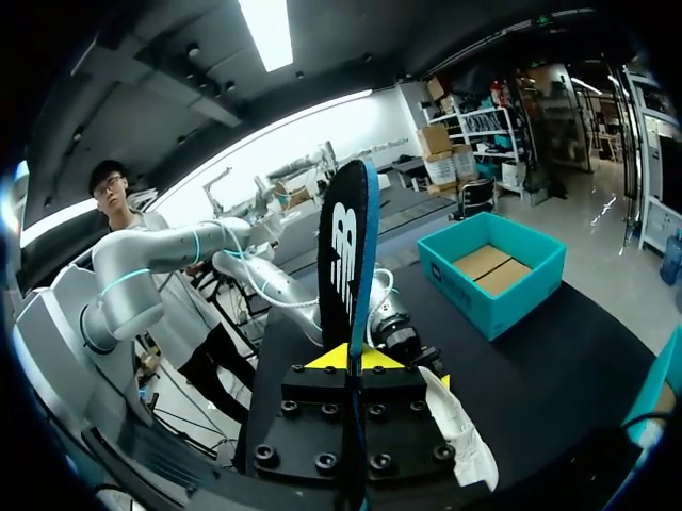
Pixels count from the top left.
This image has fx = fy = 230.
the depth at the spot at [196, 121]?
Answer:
The range from the camera to the spot at [196, 121] is 3038 millimetres.
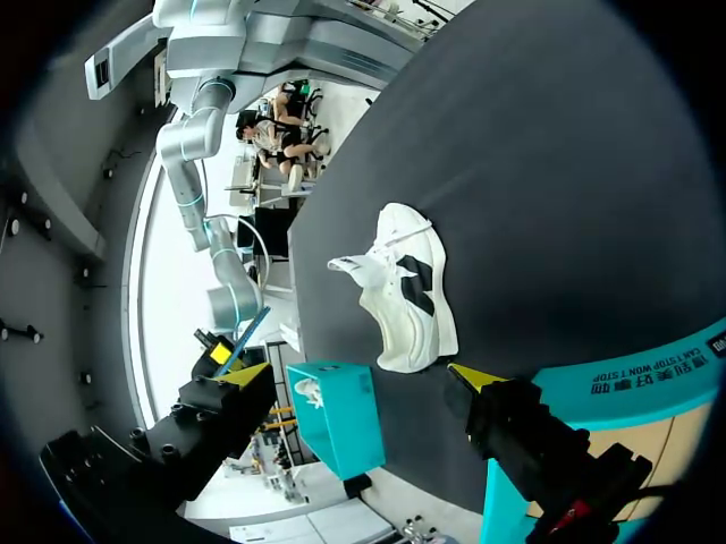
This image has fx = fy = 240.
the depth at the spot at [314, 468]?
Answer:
The range from the camera to the spot at [314, 468] is 2165 millimetres.
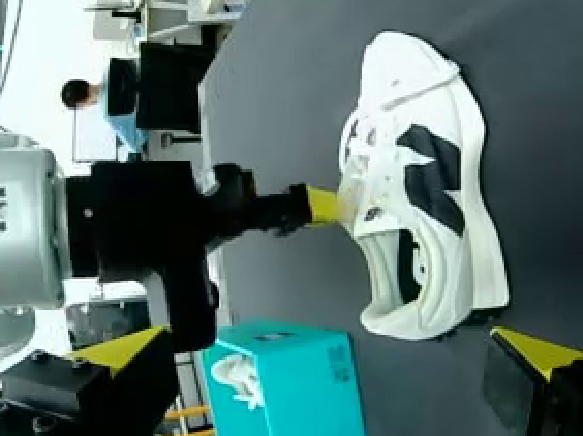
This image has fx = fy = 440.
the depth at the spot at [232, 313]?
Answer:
The range from the camera to the spot at [232, 313] is 1088 millimetres.
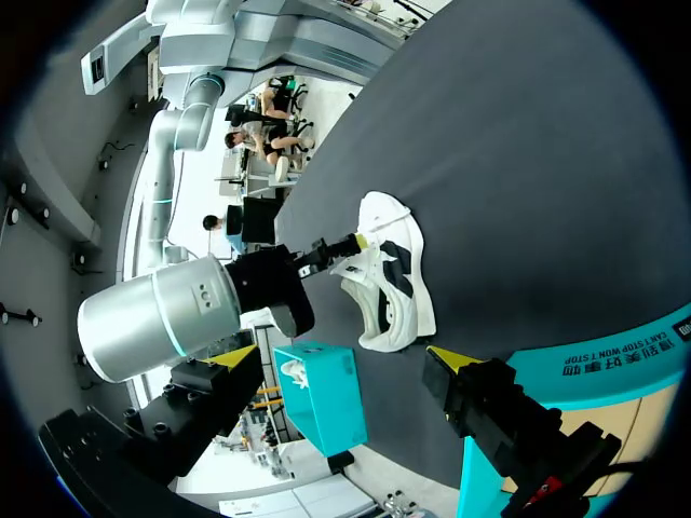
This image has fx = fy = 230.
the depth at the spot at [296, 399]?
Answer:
The range from the camera to the spot at [296, 399] is 785 millimetres.
